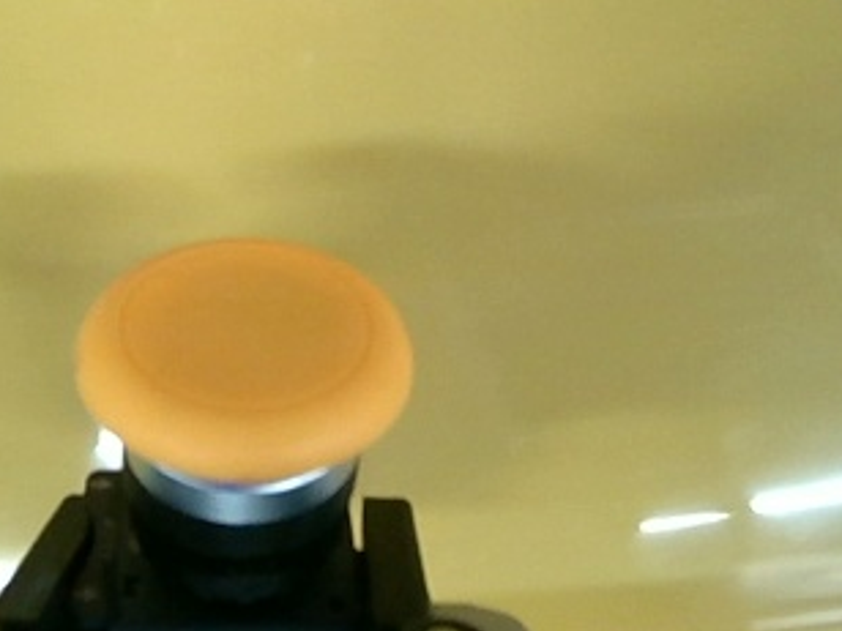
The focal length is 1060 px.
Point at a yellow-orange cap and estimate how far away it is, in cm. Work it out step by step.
Pixel: (244, 361)
Edges: (77, 379), (408, 342)
Apparent size = sqrt((408 - 77)^2 + (379 - 342)^2) = 333 px
Real size: about 4.0 cm
Depth = focal length * real size / apparent size = 1060 * 4.0 / 333 = 12.7 cm
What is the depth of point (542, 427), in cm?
21.0
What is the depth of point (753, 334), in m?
0.203
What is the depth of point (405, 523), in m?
0.147
